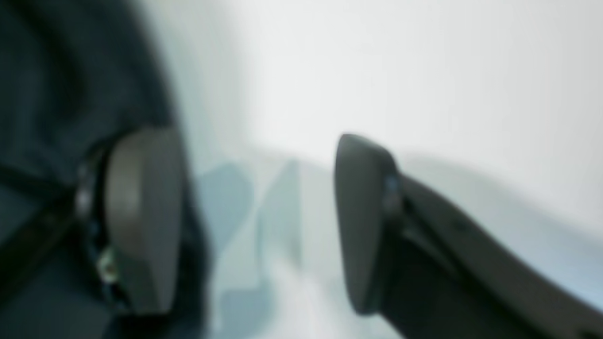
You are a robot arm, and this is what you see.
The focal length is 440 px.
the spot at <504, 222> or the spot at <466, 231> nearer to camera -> The spot at <466, 231>
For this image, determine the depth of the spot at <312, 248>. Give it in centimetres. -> Roughly 16.6 cm
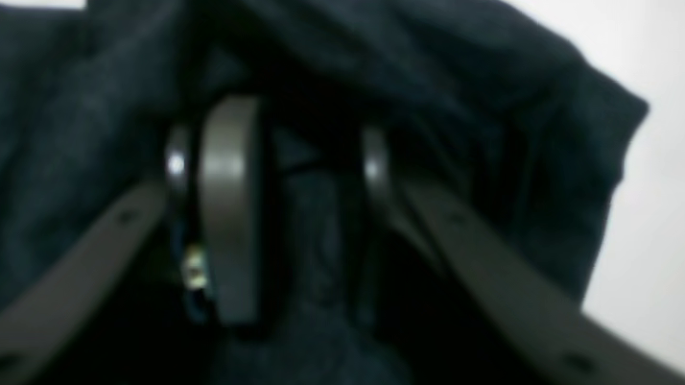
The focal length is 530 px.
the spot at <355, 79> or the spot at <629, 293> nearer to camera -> The spot at <355, 79>
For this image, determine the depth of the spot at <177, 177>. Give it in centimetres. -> Roughly 9.2 cm
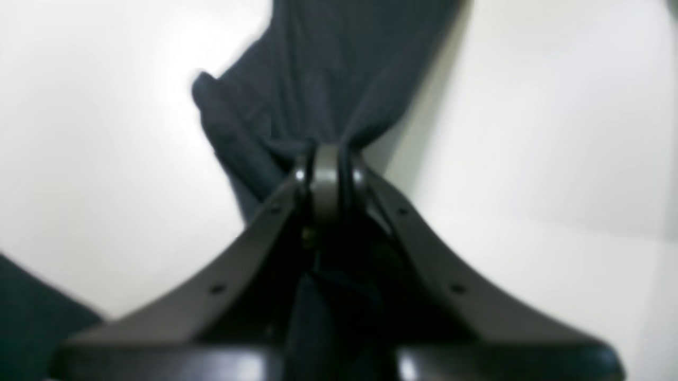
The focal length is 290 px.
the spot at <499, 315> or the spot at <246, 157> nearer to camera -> The spot at <499, 315>
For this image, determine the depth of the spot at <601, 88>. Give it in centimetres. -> Roughly 22.6 cm
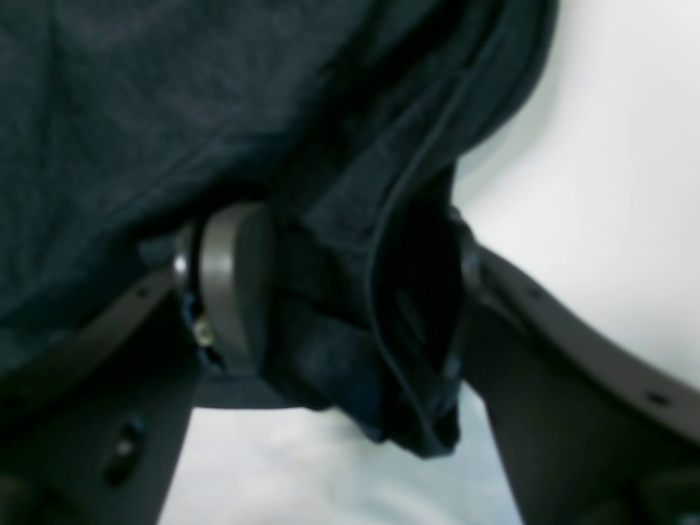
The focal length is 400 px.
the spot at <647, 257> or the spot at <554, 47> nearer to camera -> The spot at <554, 47>
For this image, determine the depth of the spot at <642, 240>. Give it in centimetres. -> Roughly 11.4 cm
